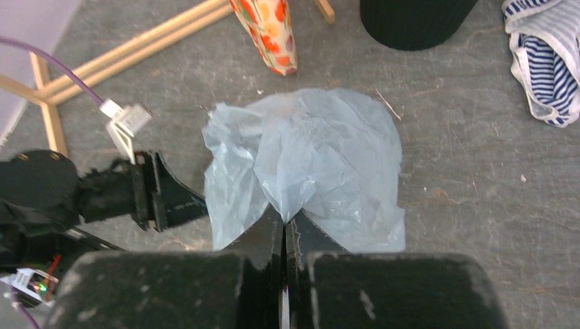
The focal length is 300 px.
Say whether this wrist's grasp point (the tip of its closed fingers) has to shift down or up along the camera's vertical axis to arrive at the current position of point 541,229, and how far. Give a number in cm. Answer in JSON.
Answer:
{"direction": "down", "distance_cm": 7.5}

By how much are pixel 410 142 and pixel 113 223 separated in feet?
1.766

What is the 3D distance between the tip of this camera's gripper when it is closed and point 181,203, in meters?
0.265

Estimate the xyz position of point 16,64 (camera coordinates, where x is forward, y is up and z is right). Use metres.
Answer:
(0.671, 0.231, -0.623)

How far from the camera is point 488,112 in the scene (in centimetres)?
47.6

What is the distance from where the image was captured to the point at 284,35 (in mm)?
422

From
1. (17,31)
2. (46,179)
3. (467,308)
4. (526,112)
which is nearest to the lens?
(467,308)

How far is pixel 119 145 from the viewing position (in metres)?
0.359

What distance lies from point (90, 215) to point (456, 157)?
1.685 ft

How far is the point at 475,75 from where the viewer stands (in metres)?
0.494

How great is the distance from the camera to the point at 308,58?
1.811 ft

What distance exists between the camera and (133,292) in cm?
3.1

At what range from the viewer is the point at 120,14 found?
656 millimetres

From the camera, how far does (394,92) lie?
0.508 metres

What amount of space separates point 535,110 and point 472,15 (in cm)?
20.1

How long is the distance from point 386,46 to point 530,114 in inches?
10.05

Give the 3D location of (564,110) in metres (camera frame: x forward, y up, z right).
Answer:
(0.444, 0.084, 0.418)

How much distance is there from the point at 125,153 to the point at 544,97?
611 mm

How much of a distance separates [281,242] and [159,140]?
535 mm

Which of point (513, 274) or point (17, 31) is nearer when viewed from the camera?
point (513, 274)

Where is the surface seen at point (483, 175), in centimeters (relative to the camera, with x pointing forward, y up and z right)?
(45.4, -1.5, 30.1)

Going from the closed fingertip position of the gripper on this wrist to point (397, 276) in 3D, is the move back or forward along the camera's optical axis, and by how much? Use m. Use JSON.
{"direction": "back", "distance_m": 0.117}

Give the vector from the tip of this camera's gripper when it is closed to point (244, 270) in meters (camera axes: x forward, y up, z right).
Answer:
(-0.112, 0.003, -0.004)

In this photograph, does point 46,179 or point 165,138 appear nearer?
point 46,179

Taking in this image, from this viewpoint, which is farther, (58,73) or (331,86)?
(58,73)

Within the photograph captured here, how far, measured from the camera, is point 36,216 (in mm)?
273

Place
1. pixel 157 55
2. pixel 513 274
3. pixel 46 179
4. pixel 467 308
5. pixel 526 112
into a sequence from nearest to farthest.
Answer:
pixel 467 308
pixel 46 179
pixel 513 274
pixel 526 112
pixel 157 55
